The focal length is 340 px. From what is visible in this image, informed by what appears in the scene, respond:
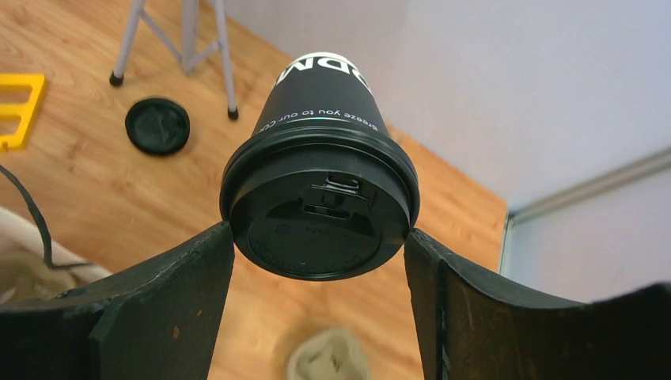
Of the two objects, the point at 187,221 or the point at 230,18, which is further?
the point at 230,18

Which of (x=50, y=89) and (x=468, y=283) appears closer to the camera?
(x=468, y=283)

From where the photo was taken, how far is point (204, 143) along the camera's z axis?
593mm

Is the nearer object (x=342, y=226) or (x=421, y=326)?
(x=421, y=326)

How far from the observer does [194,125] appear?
599 millimetres

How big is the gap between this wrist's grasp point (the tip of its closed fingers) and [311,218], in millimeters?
17

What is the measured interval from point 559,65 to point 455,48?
0.167 meters

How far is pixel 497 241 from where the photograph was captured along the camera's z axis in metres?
0.769

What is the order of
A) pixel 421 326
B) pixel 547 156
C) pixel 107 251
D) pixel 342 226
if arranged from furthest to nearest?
pixel 547 156, pixel 107 251, pixel 342 226, pixel 421 326

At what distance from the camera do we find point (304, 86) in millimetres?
157

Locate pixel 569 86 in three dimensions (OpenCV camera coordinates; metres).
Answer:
(0.403, -0.172, 0.571)

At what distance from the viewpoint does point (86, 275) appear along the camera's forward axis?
0.435 meters

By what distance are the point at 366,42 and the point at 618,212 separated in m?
0.561

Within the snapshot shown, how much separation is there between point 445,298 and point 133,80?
0.662 m

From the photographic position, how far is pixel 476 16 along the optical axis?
0.545 m

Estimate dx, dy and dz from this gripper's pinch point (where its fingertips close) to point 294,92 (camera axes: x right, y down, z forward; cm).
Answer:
(-1.1, -6.2, 0.6)

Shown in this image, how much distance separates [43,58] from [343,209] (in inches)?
26.27

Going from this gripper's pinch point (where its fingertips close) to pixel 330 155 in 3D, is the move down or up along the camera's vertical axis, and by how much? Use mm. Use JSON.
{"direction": "up", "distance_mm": 29}

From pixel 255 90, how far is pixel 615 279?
2.361 ft

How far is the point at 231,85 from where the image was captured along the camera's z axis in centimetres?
57.2

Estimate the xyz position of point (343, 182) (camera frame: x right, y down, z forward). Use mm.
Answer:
(4, -2, 121)

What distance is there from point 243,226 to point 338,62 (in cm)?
10.7

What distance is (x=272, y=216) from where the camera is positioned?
0.437 feet

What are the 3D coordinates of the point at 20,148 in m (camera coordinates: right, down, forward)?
(-0.443, -0.056, 0.479)

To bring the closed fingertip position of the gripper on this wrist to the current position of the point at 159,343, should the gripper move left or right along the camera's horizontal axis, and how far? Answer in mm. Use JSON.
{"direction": "left", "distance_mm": 37}

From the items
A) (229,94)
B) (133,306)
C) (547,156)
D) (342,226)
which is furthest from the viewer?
(547,156)

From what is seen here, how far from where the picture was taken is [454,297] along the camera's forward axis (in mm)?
85
